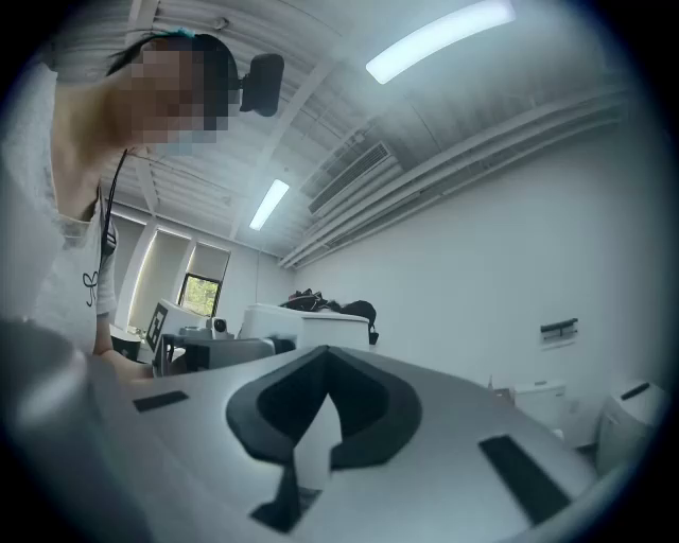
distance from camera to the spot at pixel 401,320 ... 1.51 metres
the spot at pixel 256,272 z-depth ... 3.10 metres
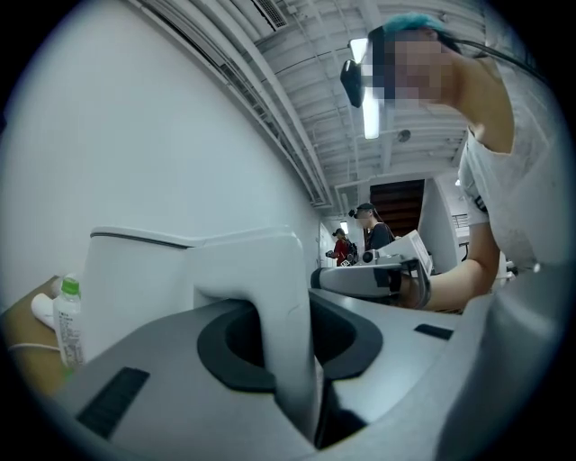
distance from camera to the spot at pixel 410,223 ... 2.43 metres
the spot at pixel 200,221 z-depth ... 0.80 metres
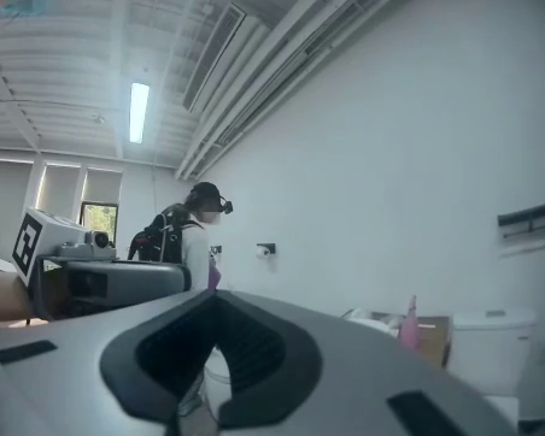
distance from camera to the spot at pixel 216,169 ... 2.72 metres
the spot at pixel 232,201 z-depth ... 2.30 metres
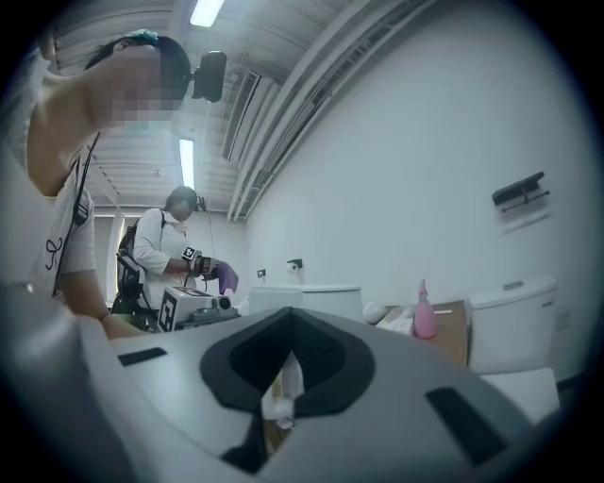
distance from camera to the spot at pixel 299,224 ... 1.55 metres
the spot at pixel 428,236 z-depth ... 0.59 metres
